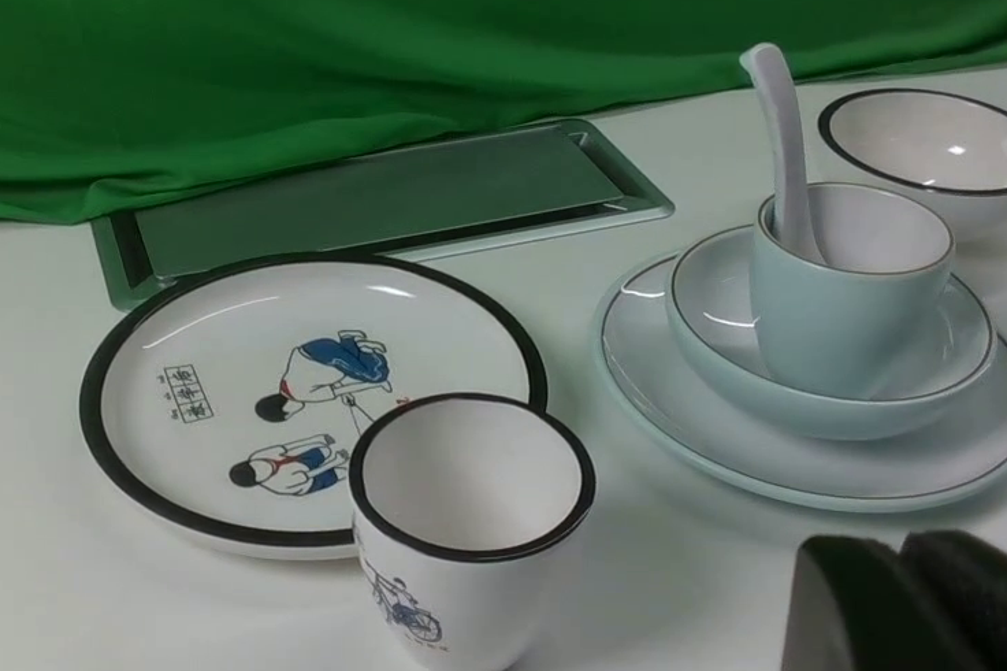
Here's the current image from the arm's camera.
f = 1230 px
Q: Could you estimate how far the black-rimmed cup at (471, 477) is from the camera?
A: It's roughly 420 mm from the lens.
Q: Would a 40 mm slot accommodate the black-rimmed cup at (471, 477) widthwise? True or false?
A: false
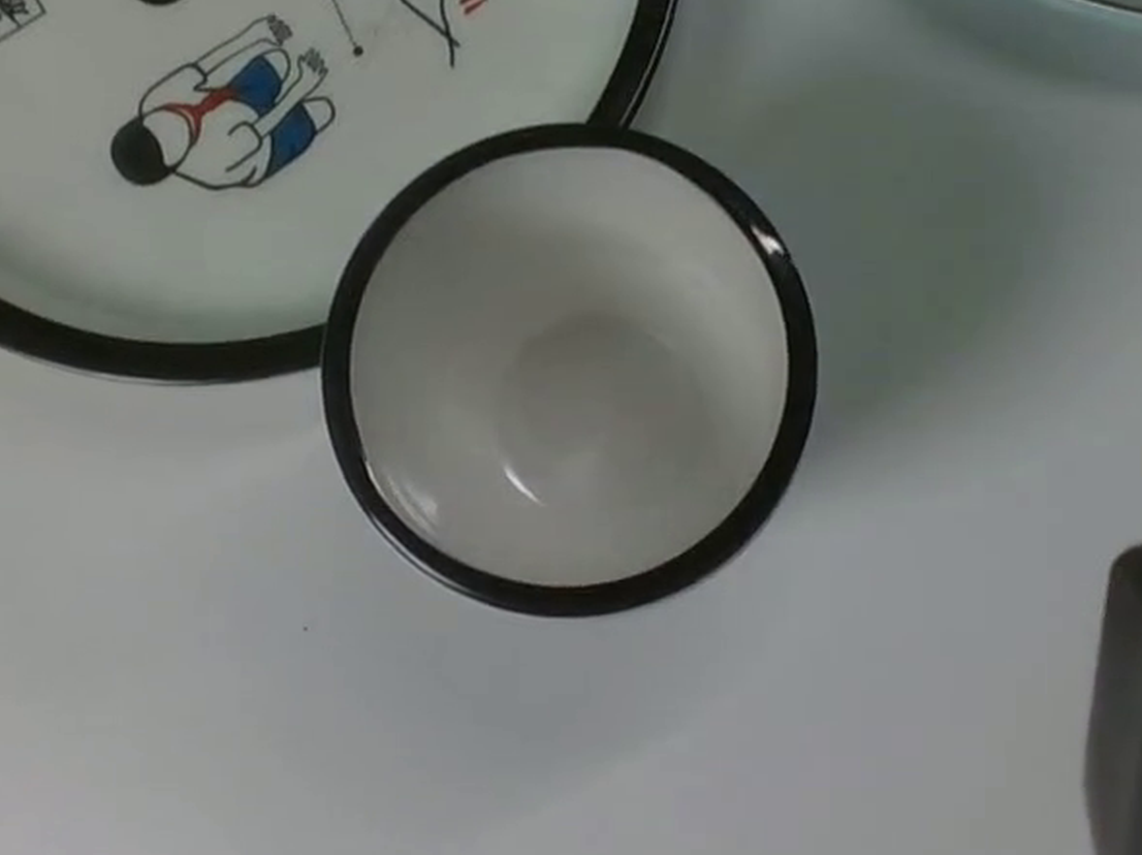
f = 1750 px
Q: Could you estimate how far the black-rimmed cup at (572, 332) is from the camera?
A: It's roughly 326 mm from the lens.
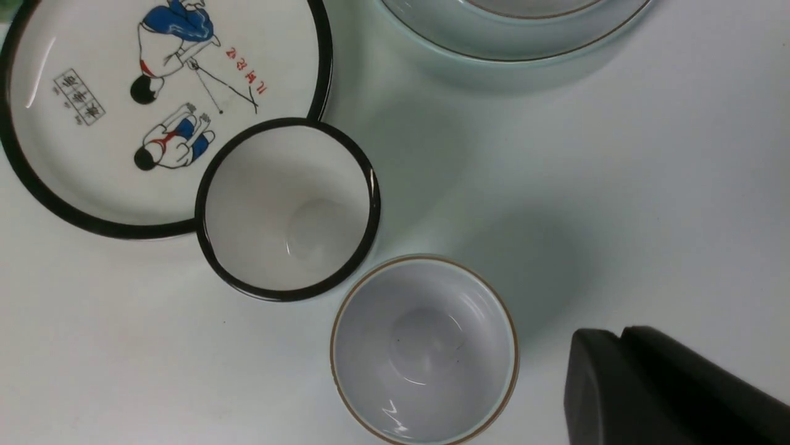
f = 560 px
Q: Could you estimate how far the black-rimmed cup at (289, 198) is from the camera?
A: It's roughly 281 mm from the lens.
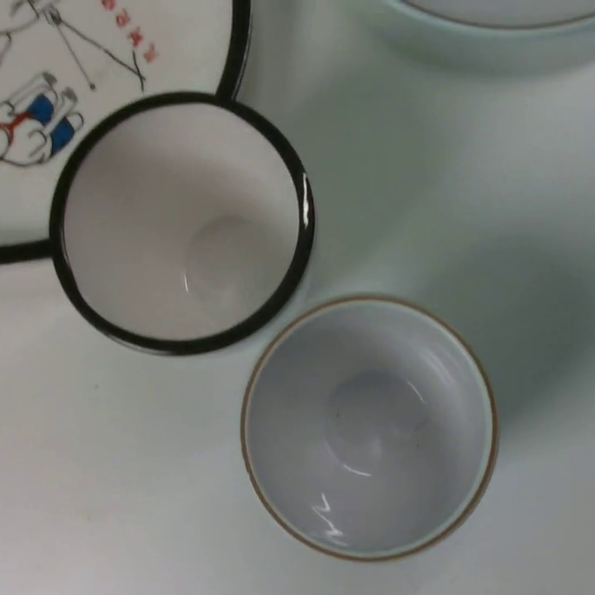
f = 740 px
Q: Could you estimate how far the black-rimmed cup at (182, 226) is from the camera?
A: It's roughly 270 mm from the lens.
